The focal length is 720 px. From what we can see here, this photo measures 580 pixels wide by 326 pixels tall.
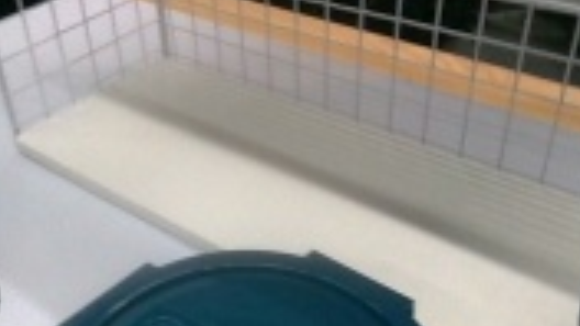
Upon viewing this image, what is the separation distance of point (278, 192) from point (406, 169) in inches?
3.22

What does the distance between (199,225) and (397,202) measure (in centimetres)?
11.6

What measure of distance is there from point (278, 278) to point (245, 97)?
10.14 inches

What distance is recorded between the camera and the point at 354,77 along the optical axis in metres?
0.574

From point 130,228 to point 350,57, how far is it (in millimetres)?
261

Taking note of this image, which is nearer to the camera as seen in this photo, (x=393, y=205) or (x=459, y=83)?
(x=393, y=205)

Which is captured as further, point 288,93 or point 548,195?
point 288,93

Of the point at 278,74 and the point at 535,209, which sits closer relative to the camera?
the point at 535,209

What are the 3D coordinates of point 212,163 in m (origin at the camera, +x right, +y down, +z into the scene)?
(-0.051, 0.000, 0.465)

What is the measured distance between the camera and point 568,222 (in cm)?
40.9

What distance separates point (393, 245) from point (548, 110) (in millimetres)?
200

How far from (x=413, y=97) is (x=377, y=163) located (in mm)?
105

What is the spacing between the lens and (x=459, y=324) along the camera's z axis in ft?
1.140

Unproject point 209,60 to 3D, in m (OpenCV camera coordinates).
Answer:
(-0.069, -0.086, 0.601)

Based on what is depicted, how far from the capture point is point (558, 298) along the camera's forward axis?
0.361 metres

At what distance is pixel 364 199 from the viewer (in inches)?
16.96

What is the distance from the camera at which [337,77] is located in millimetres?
573

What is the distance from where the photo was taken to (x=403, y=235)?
0.402m

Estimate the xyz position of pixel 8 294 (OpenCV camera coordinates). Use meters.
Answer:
(-0.156, 0.073, 0.382)

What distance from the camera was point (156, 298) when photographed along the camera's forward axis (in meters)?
0.288

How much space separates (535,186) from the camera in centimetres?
43.8
